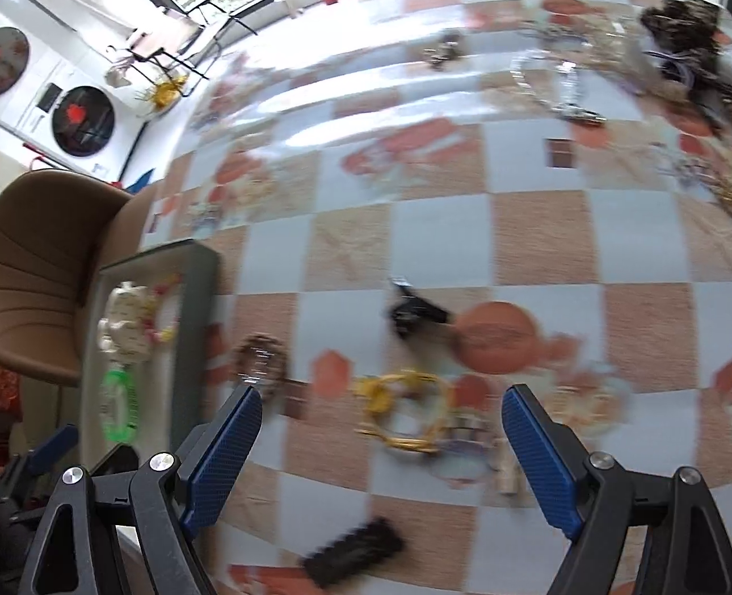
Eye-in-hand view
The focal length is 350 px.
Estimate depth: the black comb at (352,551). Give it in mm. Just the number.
175
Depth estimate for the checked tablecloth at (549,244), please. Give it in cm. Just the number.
18.8
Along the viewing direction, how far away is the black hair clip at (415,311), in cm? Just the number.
19.5
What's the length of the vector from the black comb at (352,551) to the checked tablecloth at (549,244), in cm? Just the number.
22.4
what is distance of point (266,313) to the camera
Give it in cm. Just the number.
25.7
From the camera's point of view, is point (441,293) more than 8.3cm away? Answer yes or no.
Yes.
